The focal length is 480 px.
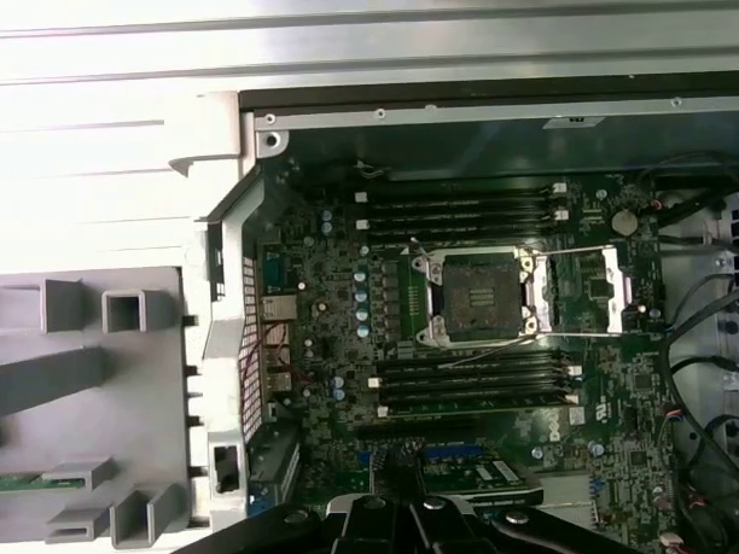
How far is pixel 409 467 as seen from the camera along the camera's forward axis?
0.474 feet

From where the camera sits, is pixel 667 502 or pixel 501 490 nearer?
pixel 501 490

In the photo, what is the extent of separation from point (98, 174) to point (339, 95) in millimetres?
262

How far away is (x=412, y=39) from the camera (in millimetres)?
389

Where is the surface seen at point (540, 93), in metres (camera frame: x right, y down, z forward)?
(0.078, -0.084, 0.219)

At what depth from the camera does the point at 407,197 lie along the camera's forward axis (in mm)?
365

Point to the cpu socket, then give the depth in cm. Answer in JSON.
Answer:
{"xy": [479, 296], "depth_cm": 36.4}

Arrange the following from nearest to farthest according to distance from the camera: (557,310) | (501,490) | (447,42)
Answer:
(501,490) → (557,310) → (447,42)

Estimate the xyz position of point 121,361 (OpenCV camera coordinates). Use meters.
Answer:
(-0.194, 0.066, 0.369)

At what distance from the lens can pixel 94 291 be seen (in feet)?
1.220

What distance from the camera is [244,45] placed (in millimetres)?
386

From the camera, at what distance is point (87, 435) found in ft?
1.199

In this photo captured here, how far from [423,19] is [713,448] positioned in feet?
1.304

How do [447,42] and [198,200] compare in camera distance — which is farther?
[447,42]

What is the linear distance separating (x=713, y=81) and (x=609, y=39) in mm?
204

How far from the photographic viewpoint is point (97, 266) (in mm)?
377

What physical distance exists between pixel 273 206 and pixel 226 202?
0.195 feet

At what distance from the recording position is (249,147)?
216 mm

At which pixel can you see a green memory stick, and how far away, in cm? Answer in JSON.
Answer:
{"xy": [17, 480], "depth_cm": 34.7}
